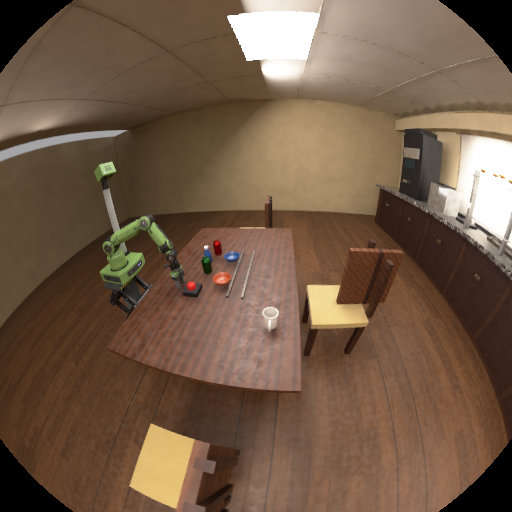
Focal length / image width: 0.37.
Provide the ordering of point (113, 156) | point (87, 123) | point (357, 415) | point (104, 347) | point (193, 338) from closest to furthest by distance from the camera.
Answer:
point (193, 338) → point (357, 415) → point (104, 347) → point (87, 123) → point (113, 156)

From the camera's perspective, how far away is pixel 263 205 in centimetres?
498.2

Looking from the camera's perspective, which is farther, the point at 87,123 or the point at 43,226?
the point at 43,226

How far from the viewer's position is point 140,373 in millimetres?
1254

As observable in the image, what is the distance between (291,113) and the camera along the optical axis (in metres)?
3.632

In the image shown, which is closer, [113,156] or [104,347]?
[104,347]

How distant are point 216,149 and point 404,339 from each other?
17.411 ft

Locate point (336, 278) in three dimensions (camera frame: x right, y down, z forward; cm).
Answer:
(107.2, 30.0, 235.7)

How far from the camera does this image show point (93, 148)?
11.343 feet

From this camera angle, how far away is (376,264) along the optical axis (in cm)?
112.9

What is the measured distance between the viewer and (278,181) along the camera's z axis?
4595 millimetres

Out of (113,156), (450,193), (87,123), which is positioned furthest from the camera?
(113,156)

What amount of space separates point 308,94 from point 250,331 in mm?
4650

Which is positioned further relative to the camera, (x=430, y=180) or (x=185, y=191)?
(x=185, y=191)

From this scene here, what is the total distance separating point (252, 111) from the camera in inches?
146.10

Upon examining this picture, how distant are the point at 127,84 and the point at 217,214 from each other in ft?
12.485

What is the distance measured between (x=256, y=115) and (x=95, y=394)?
18.651 ft

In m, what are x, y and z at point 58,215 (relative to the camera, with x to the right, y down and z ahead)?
(-4.926, -1.010, 2.790)

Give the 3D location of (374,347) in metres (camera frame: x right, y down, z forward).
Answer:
(1.120, 0.865, 1.401)

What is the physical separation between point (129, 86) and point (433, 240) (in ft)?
17.145

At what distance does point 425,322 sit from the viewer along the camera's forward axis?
1.481 meters

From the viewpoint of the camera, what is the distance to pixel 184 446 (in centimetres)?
53.1

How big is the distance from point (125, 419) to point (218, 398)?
84.1 centimetres
